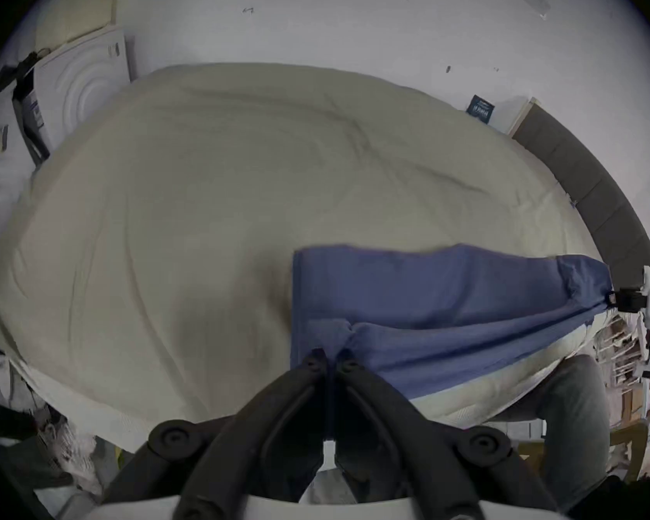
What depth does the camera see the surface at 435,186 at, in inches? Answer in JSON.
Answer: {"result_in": 11.7}
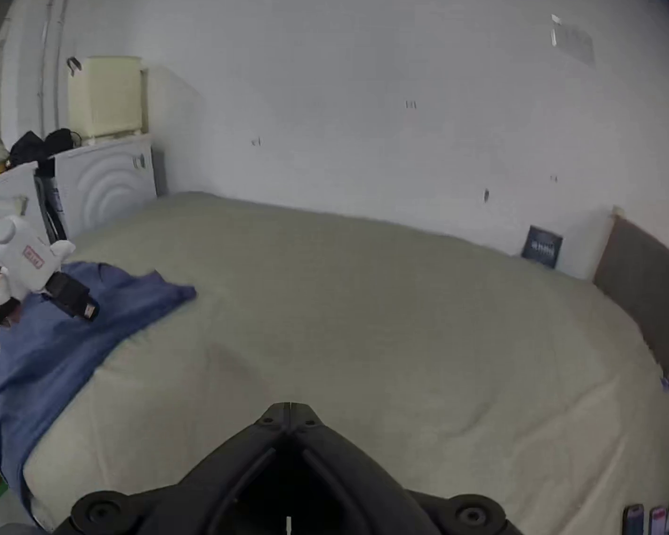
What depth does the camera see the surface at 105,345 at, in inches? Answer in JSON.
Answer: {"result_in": 11.8}
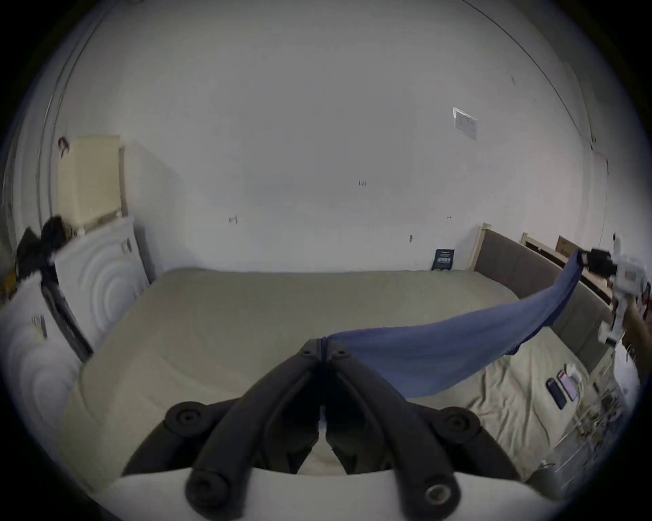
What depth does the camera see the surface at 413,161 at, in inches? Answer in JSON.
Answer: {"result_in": 34.0}
